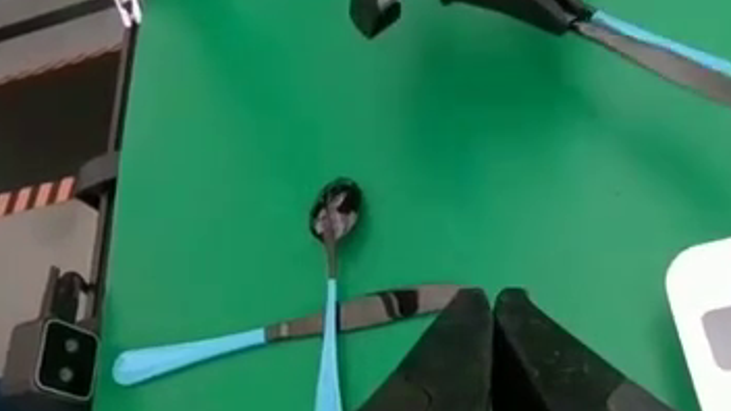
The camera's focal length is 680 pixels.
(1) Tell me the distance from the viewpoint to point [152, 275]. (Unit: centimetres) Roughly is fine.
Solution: roughly 47 centimetres
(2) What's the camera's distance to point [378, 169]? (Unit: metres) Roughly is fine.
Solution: roughly 0.44 metres
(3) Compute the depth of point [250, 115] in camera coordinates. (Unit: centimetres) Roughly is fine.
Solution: roughly 51 centimetres
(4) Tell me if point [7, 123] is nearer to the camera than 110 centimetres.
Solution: no
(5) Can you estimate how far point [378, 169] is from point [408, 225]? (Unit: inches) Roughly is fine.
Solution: roughly 2 inches
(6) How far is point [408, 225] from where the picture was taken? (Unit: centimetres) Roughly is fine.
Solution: roughly 42 centimetres
